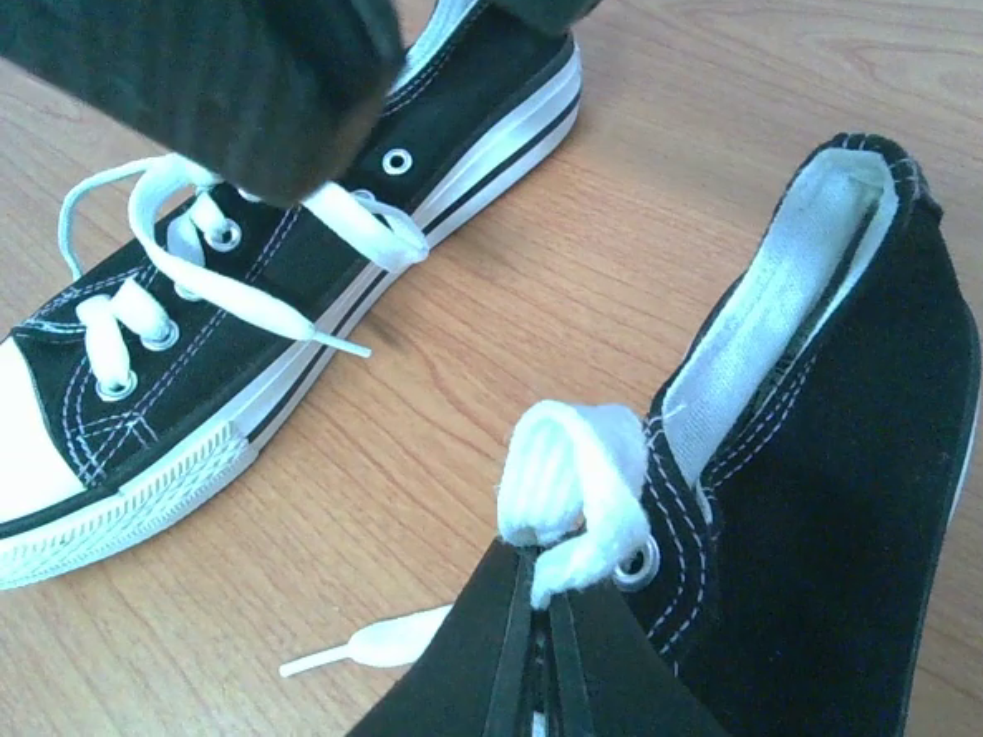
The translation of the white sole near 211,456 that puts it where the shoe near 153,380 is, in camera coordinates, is 1 cm to the left, 2 cm up and 1 cm back.
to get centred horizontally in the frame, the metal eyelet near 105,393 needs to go right.
